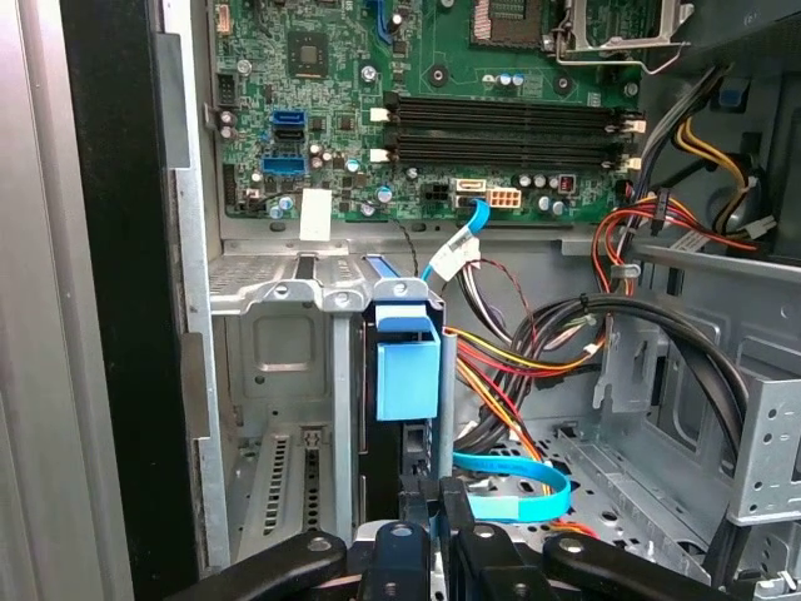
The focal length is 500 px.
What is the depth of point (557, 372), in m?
0.27
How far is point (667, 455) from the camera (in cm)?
28.1
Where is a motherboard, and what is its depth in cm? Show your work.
Position in the image: (416, 109)
Edges: (215, 112), (636, 112)
Span in the image = 636 - 215 = 421 px
Real span ≈ 23.7 cm
Depth = focal length · real span / span in the image = 500 · 23.7 / 421 = 28.1 cm
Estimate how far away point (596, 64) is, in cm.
28.1
